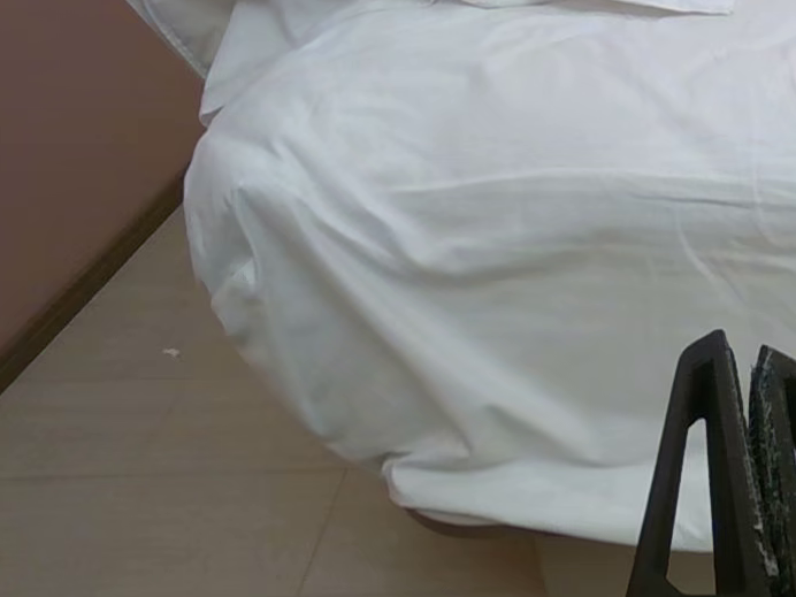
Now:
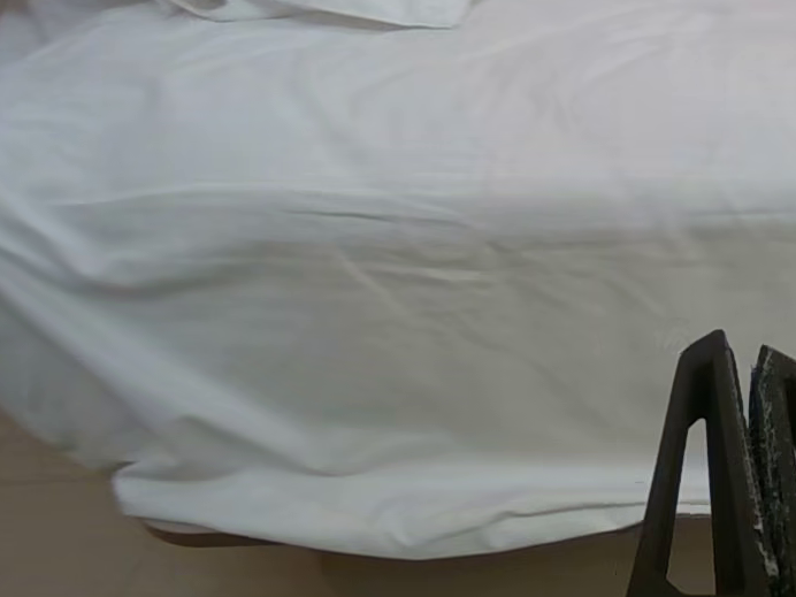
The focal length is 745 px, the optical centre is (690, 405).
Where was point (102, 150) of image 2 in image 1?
[438, 135]
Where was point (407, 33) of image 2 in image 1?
[687, 19]
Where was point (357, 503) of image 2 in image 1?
[638, 496]
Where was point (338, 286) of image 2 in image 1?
[671, 274]
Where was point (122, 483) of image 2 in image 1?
[397, 473]
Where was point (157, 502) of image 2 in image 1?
[433, 492]
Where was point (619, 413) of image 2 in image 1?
out of view
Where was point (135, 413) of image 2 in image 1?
[438, 404]
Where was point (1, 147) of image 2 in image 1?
[341, 134]
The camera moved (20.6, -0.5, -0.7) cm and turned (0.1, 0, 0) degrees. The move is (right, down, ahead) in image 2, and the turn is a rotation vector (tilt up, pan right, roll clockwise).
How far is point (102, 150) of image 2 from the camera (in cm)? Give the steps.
Same point in image 1: (438, 135)
Lens distortion: small
Without the rotation = (438, 135) rotated by (-0.1, 0, 0) degrees = (438, 136)
Parallax in x = 438 - 102 = 336 px
Pixels from centre = 438 - 690 = -252 px
Depth = (focal length * move right - pixels from centre * move ahead) / parallax = (745 * 20.6 - (-252) * (-0.7)) / 336 = (15347 - 176.4) / 336 = 15170.6 / 336 = 45.2 cm
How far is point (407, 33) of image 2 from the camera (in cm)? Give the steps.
Same point in image 1: (687, 19)
Lens distortion: small
Without the rotation = (687, 19) rotated by (-0.1, 0, 0) degrees = (687, 21)
Parallax in x = 687 - 407 = 280 px
Pixels from centre = 687 - 690 = -3 px
Depth = (focal length * move right - pixels from centre * move ahead) / parallax = (745 * 20.6 - (-3) * (-0.7)) / 280 = (15347 - 2.1) / 280 = 15344.9 / 280 = 54.8 cm
